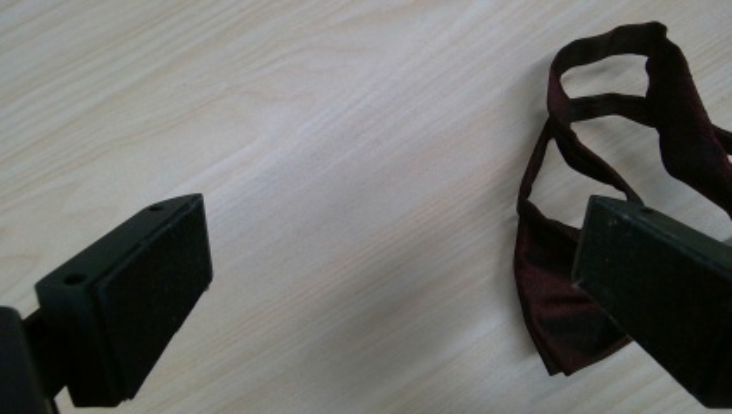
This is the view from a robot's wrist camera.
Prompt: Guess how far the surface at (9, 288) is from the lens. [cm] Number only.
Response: 16.6

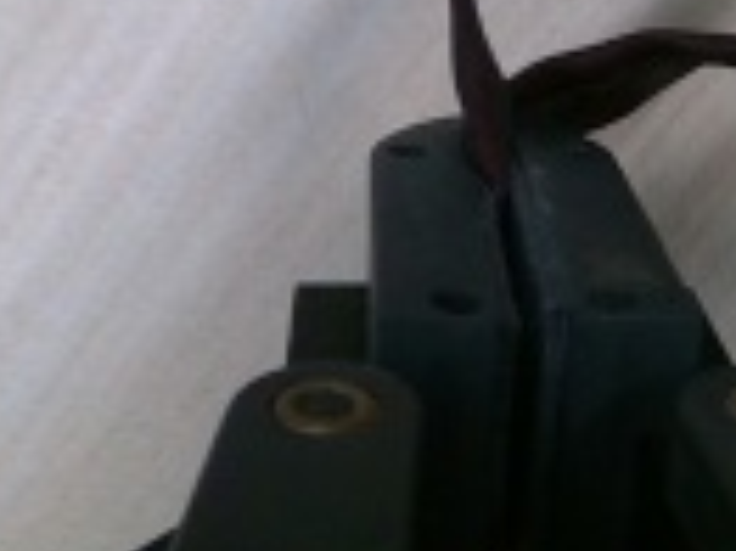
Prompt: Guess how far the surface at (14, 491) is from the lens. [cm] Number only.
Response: 13.9

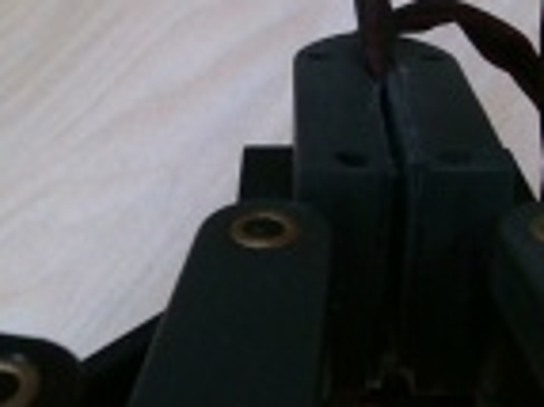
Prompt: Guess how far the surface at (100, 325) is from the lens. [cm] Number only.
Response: 21.8

